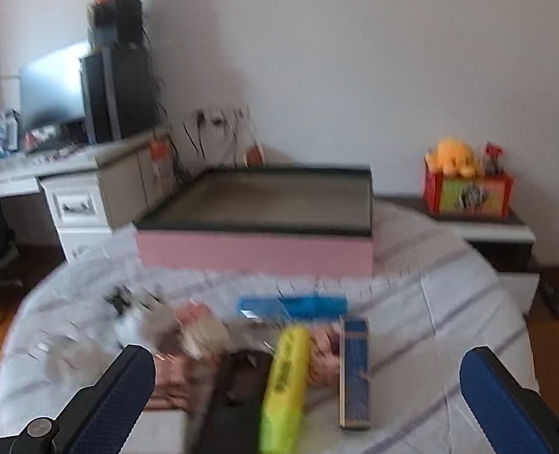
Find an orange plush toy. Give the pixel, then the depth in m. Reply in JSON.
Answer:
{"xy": [457, 158], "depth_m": 1.185}

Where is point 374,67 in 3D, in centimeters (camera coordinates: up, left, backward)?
(62.9, -36.0, -130.2)

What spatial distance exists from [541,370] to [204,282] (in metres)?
1.255

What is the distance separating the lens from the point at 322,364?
251mm

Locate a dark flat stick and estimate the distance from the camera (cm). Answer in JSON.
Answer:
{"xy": [355, 383], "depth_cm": 22.1}

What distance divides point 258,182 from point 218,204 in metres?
0.076

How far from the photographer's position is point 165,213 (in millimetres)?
487

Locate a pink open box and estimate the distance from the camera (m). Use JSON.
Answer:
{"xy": [256, 250], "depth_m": 0.393}

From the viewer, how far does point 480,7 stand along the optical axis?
3.623 feet

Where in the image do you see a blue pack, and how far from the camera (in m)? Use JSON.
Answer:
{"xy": [291, 304], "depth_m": 0.325}

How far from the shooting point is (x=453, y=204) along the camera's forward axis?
1.242 metres

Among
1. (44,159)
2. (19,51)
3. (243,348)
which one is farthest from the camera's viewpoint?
(19,51)

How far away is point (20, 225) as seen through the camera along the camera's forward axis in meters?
2.061

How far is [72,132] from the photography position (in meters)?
1.541

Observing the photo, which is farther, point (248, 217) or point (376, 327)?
point (248, 217)

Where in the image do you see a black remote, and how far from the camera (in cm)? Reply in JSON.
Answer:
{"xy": [226, 440], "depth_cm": 20.0}

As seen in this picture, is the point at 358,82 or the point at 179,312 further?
the point at 358,82

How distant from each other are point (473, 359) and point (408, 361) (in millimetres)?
181

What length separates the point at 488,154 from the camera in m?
1.301

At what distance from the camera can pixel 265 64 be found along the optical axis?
1.377 metres

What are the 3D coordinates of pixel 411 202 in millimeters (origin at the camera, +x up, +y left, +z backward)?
(99, -524, -1391)

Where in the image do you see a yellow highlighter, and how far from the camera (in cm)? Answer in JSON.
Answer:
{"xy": [286, 389], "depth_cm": 22.6}

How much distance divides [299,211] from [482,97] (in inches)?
46.21
